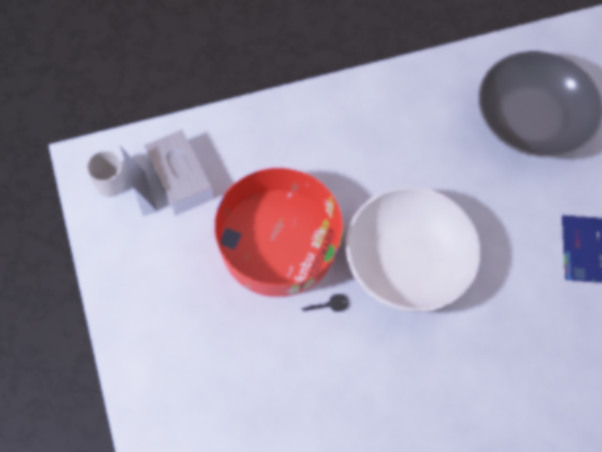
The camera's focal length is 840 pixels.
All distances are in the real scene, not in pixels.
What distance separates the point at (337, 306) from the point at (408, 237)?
12.3 centimetres
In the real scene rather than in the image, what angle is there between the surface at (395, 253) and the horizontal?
0 degrees
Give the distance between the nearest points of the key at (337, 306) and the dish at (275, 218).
1.7 centimetres
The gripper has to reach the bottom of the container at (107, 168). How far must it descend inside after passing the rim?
4.0 centimetres
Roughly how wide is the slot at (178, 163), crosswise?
2.2 centimetres
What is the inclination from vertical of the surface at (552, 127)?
89 degrees
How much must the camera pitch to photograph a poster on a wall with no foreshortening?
66 degrees
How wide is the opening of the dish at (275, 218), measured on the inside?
14.6 centimetres
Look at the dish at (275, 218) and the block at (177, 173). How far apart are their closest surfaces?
2.5 centimetres
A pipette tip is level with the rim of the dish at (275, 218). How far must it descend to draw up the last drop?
5.2 centimetres
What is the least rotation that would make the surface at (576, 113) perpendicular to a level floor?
55 degrees
